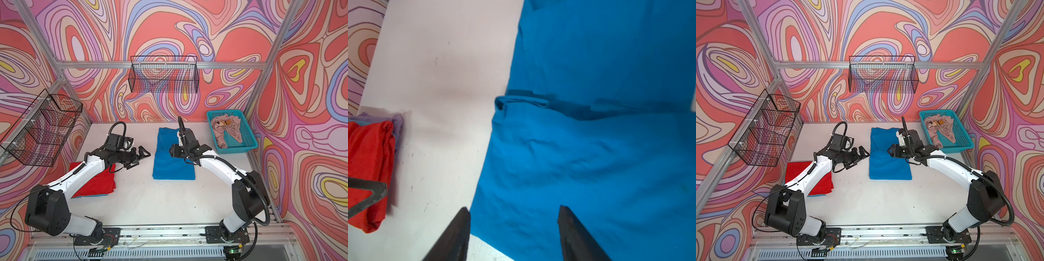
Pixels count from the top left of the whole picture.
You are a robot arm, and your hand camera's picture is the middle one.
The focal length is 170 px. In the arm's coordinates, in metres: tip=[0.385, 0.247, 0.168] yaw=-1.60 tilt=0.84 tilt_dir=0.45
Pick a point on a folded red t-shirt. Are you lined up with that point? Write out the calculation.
Folded red t-shirt: pixel (355, 156)
Spot straight below the gripper: (563, 187)
Offset right in the image ≈ -0.418 m
Offset up in the image ≈ 0.043 m
Image right, in the arm's axes = (cos(yaw), sin(yaw)) = (cos(-1.60), sin(-1.60)) = (-0.029, -1.000)
Image up, in the arm's axes = (-sin(yaw), cos(yaw)) = (1.000, -0.029)
Move = offset right × image right + offset up × image up = -0.418 × (-0.029, -1.000) + 0.043 × (1.000, -0.029) = (0.055, 0.417) m
New position = tip + move = (0.385, 0.247) + (0.055, 0.417) = (0.440, 0.664) m
Distance to move = √(0.055² + 0.417²) = 0.421 m
Lined up (within 0.02 m)? 0.421 ≥ 0.02, so no
